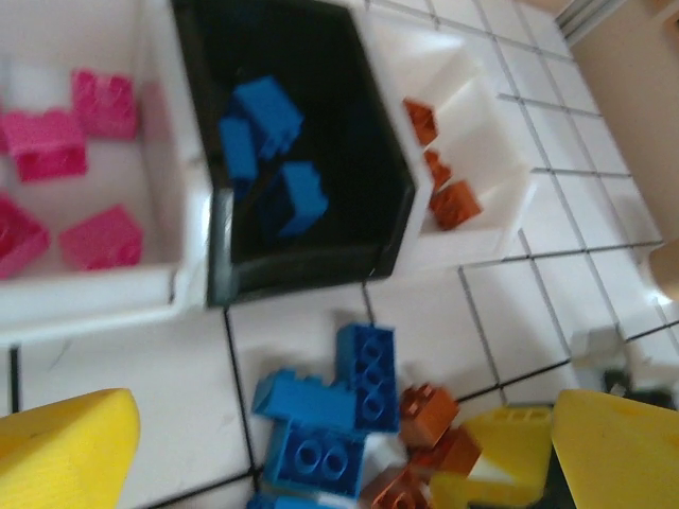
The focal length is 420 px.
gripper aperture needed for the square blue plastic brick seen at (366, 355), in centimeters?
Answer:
3.4cm
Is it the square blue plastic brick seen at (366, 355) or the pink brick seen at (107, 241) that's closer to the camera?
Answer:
the pink brick
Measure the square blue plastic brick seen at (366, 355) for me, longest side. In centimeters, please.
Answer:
6.2cm
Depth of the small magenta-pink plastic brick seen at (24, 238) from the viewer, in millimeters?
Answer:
189mm
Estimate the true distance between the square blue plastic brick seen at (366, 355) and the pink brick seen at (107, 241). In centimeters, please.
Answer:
15.5cm
